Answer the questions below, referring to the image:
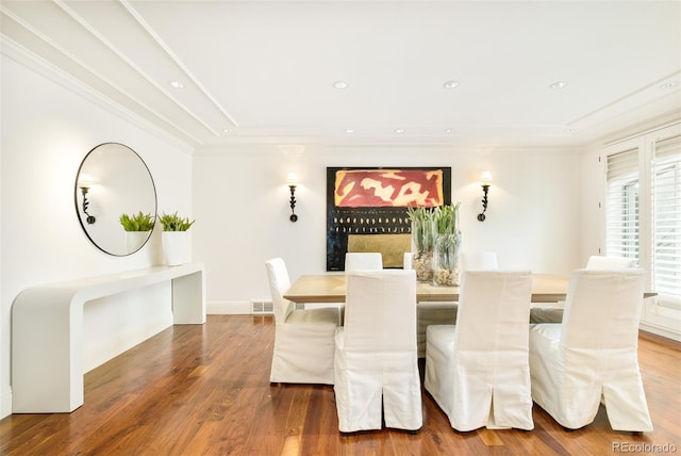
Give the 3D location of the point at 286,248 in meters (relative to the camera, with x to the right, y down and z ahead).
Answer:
(-0.77, 0.30, 4.65)

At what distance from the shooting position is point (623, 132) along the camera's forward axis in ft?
13.1

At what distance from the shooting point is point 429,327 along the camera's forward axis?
2.45 m

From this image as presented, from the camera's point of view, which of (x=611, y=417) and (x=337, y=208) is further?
(x=337, y=208)

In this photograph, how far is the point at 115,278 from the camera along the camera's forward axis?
270cm

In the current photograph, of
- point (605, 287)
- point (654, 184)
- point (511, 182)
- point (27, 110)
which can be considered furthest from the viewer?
point (511, 182)

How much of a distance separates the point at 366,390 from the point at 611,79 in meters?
3.10

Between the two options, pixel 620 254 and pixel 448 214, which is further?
pixel 620 254

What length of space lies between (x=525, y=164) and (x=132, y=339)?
543 cm

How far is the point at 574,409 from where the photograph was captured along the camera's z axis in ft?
6.27

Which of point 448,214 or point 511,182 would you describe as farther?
point 511,182

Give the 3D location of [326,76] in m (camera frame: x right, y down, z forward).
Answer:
(-0.12, -1.21, 2.60)

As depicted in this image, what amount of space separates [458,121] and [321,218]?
2155mm

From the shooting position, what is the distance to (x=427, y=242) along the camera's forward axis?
8.87ft

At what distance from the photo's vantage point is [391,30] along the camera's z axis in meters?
2.00

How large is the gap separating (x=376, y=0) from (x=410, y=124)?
208cm

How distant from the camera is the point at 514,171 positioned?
4727mm

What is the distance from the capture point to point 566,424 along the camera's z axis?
1.90 m

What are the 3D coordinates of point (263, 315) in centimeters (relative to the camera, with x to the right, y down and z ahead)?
(-109, 124, 458)

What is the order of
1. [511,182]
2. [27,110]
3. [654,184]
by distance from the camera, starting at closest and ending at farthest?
[27,110], [654,184], [511,182]

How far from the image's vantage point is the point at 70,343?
2115 millimetres

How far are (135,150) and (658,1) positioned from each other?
4.25 m

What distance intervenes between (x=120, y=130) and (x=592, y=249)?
5948mm
